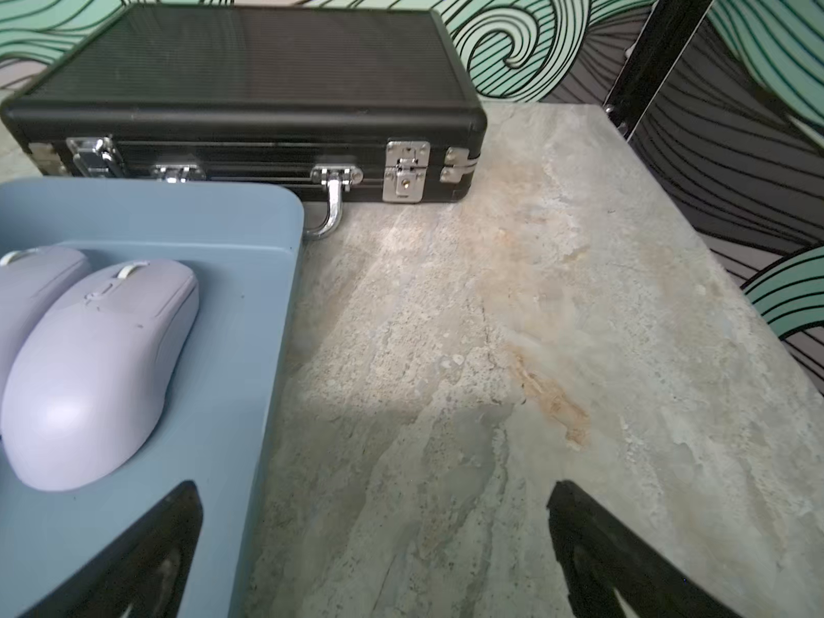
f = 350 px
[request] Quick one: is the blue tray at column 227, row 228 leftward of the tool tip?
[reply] yes
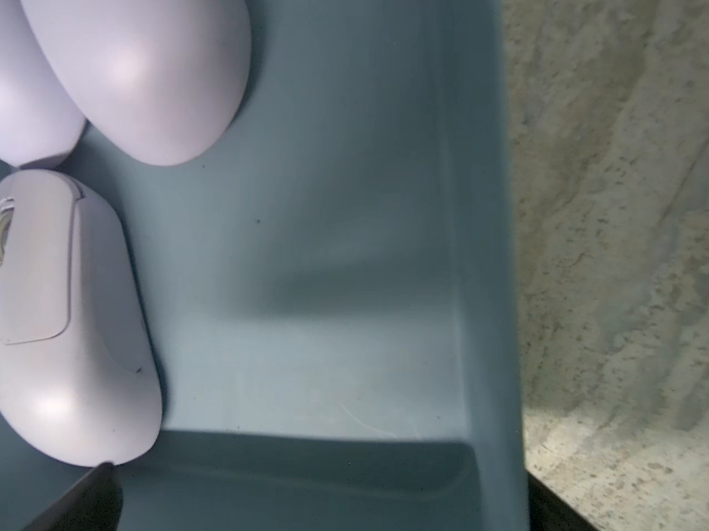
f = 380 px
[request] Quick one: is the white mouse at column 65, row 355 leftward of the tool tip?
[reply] yes
